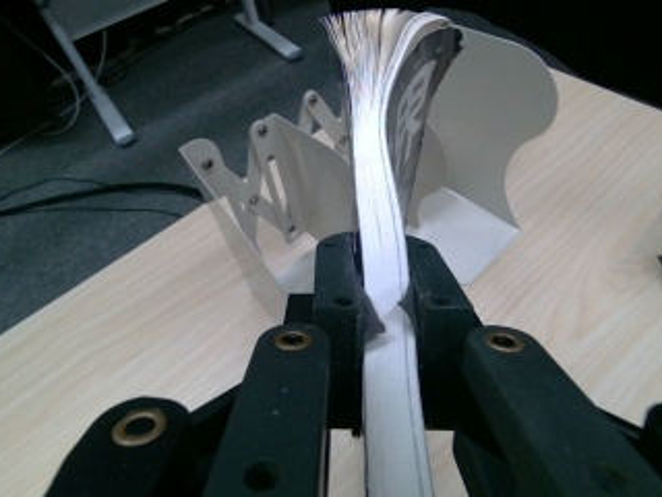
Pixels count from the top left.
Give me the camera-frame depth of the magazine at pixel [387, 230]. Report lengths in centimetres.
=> 9.7 centimetres
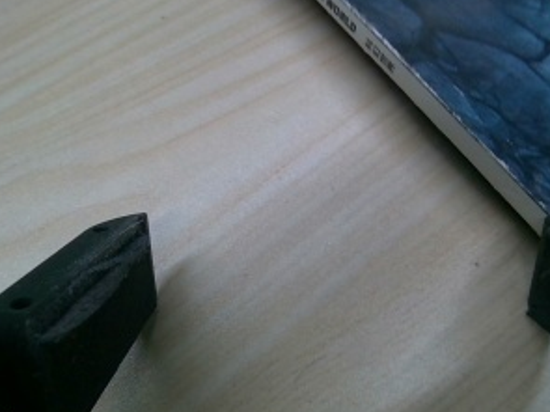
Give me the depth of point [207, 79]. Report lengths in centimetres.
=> 12.8 centimetres
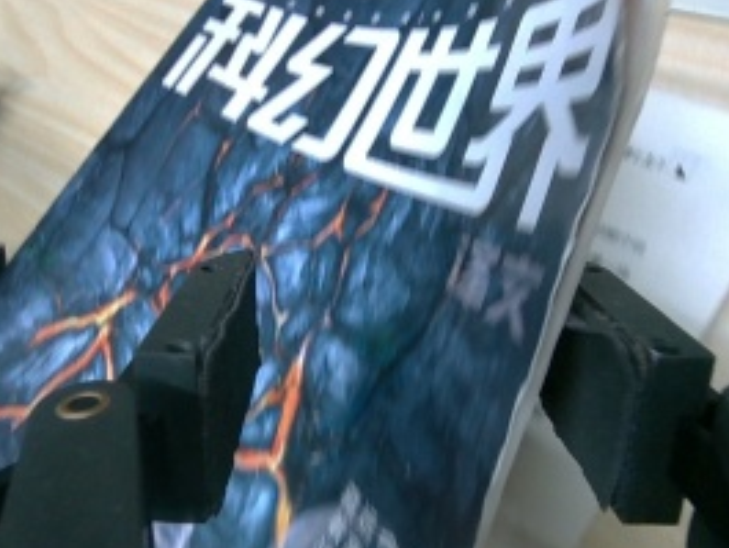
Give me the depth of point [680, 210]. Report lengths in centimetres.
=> 13.9 centimetres
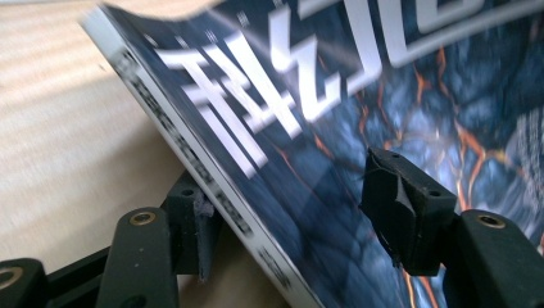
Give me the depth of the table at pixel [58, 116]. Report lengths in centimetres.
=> 9.4 centimetres
